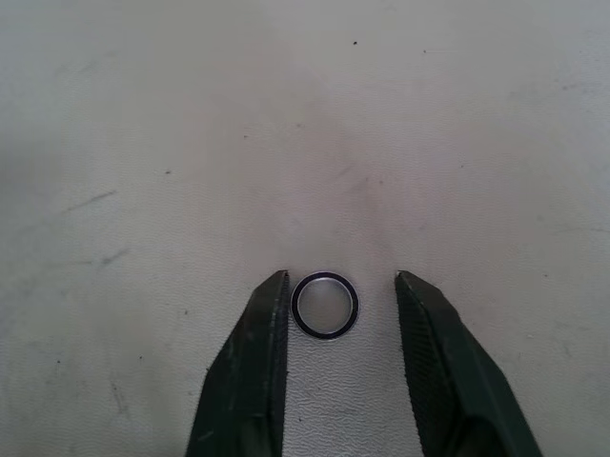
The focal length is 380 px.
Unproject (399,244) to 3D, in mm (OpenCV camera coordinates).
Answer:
(30, 5, 113)

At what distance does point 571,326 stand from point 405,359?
0.054 m

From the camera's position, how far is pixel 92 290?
0.110 m

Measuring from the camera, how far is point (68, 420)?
3.84 inches

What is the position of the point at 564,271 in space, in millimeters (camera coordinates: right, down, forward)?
(77, 13, 108)

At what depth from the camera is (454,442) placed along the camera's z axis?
0.064 m

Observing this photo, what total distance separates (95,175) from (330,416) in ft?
0.340

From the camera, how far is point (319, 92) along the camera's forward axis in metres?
0.131

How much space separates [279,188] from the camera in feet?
0.392

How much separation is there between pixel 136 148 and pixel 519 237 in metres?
0.126

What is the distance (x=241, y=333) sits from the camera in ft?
0.245

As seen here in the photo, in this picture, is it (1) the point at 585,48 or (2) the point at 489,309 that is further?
(1) the point at 585,48

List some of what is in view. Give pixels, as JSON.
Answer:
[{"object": "thin ring", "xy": [325, 304]}]

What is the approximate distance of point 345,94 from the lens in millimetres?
131

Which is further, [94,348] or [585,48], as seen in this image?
[585,48]

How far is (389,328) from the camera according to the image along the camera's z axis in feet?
0.343
